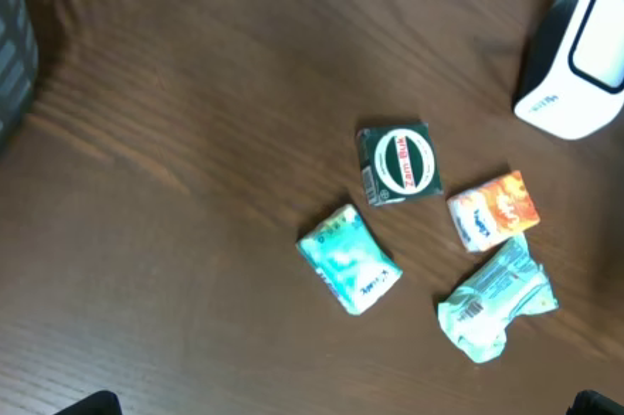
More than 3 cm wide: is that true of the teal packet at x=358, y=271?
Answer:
Yes.
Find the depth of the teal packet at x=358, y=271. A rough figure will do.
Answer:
36 cm or so.
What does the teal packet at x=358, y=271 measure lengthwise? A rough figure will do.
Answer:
Best guess, 8 cm.
